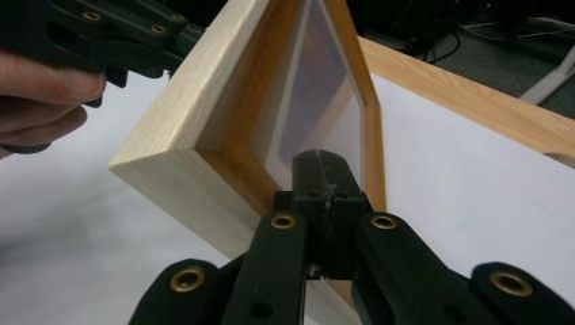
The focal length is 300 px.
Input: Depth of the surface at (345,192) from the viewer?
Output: 8.3 cm
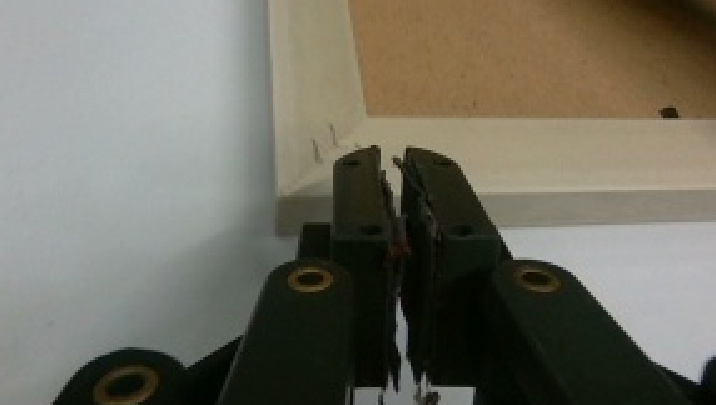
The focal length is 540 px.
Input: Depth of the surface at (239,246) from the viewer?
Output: 13.4 cm
